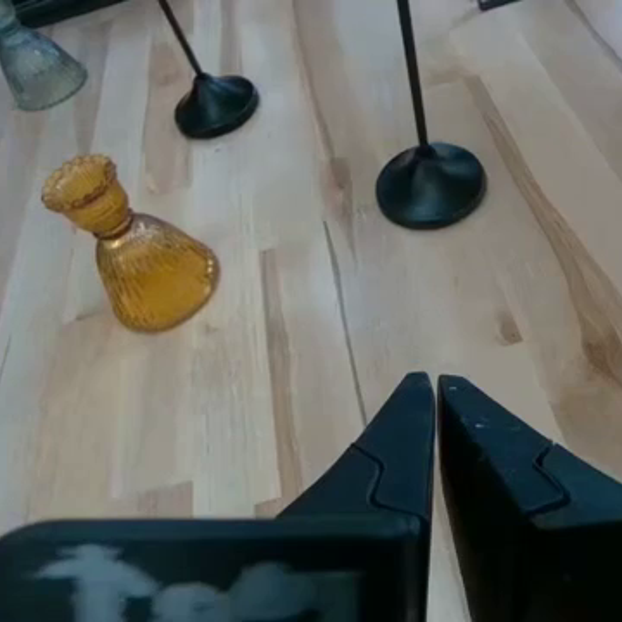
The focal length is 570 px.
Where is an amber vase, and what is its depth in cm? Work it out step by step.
Pixel: (158, 266)
Opposite edges: (82, 156), (186, 317)
Size in pixels = √((186 - 82)² + (317 - 156)²) = 192 px
Actual size ≈ 10.1 cm
Distance = focal length × actual size / size in pixels = 570 × 10.1 / 192 = 30.0 cm
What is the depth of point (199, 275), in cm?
33.2
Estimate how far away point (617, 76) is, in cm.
37.8
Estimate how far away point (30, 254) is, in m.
0.391
